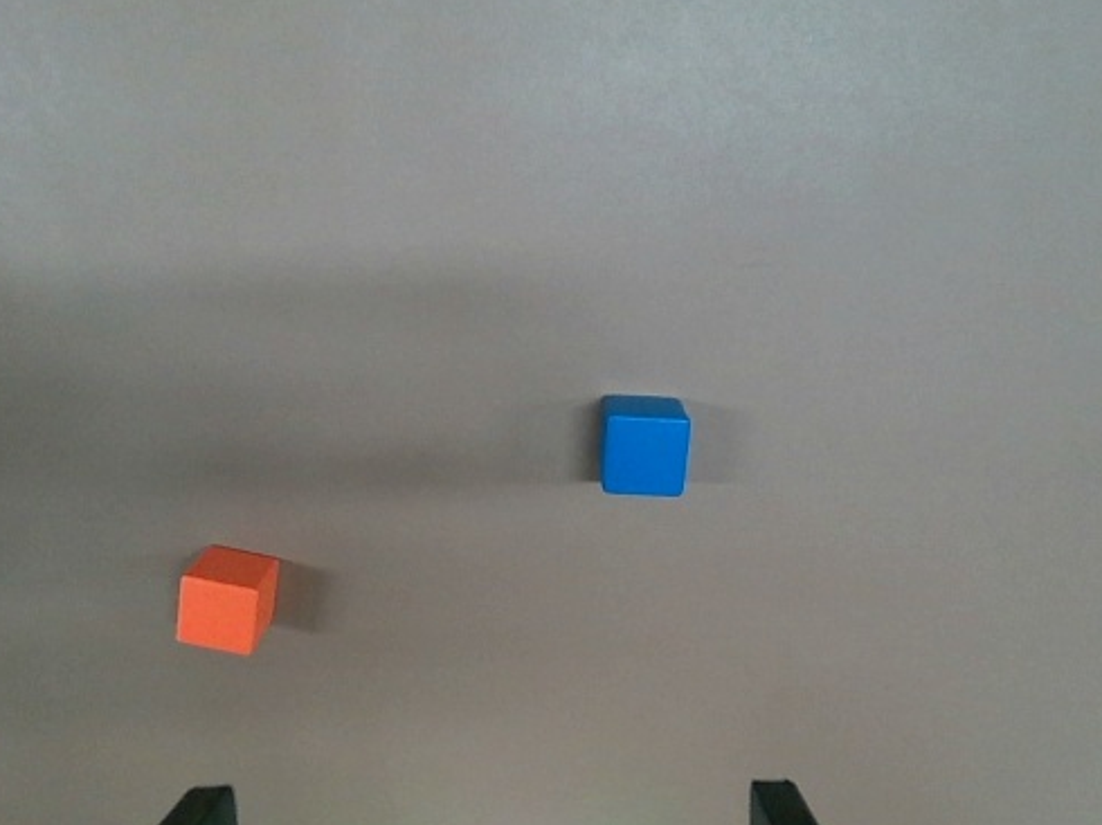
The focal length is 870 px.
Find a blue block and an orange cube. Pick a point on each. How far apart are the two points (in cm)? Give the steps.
Blue block: at (644, 430), depth ≈ 51.1 cm
Orange cube: at (228, 587), depth ≈ 55.1 cm
Difference in the image plane ≈ 27.7 cm
Depth difference = 55.1 - 51.1 = 4.0 cm
Distance = √(difference in the image plane² + depth difference²) = √(27.7² + 4.0²) = 28.0 cm
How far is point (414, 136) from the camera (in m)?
0.501
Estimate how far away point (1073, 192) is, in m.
0.506
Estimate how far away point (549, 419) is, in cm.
55.9
